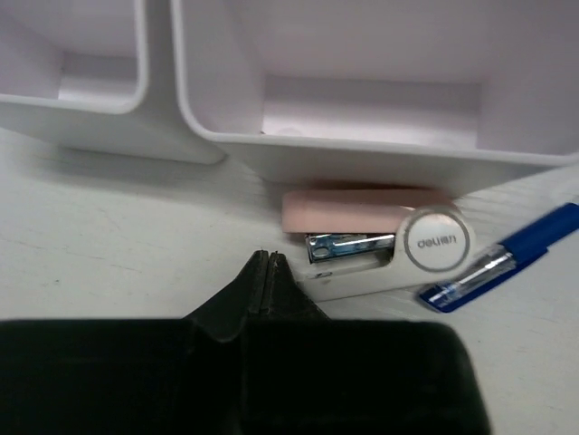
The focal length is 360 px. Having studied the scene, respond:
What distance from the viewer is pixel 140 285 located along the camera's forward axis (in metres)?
0.162

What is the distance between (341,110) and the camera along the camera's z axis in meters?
0.150

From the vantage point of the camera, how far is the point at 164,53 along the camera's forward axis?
0.291 feet

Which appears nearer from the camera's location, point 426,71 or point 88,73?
point 426,71

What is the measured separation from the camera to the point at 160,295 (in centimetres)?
16.0

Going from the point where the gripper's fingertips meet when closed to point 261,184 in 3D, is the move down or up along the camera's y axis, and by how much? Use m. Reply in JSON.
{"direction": "up", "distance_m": 0.033}

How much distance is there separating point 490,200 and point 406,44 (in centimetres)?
6.9

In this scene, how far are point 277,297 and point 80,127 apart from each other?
8.3 centimetres

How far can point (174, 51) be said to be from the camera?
0.092m

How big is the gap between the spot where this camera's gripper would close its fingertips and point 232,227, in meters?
0.022

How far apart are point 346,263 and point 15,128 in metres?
0.136

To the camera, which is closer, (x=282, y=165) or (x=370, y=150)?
(x=370, y=150)

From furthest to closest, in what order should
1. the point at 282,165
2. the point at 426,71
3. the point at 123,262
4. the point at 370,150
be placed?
the point at 123,262
the point at 426,71
the point at 282,165
the point at 370,150

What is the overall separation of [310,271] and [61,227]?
12.1cm

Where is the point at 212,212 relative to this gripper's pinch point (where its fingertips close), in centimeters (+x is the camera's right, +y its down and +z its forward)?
(-2.6, -2.0, 0.9)

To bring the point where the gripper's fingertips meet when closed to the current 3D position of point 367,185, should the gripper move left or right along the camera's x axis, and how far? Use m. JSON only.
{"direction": "right", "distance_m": 0.037}

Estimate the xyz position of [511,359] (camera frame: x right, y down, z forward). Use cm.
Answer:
(8.9, 5.4, 13.7)

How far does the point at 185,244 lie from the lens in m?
0.159

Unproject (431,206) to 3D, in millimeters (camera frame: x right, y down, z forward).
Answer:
(51, -5, 121)

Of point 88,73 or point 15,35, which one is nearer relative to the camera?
point 15,35

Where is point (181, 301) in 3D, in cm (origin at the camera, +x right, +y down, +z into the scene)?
(-4.5, 3.6, 15.8)

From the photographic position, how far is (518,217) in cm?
13.9

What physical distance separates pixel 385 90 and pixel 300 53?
3.9cm

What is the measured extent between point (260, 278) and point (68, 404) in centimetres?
8.2

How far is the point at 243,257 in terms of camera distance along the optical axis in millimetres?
155

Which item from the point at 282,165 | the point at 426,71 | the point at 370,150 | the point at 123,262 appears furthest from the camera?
the point at 123,262

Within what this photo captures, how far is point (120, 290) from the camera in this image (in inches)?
6.41
